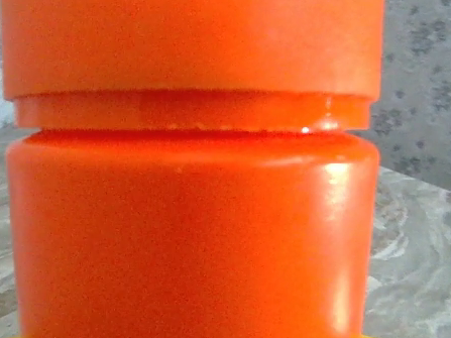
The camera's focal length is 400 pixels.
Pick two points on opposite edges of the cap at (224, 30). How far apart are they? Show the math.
Actual size ≈ 4.9 cm
Endpoints: (2, 30), (381, 30)
Size in pixels = 381 - 2 = 379 px
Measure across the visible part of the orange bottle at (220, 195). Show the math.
Actual size ≈ 4.9 cm
Endpoints: (10, 195), (373, 195)
Size in pixels = 373 - 10 = 363 px
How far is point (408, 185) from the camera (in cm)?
54.7
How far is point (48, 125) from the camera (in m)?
0.049
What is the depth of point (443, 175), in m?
0.609
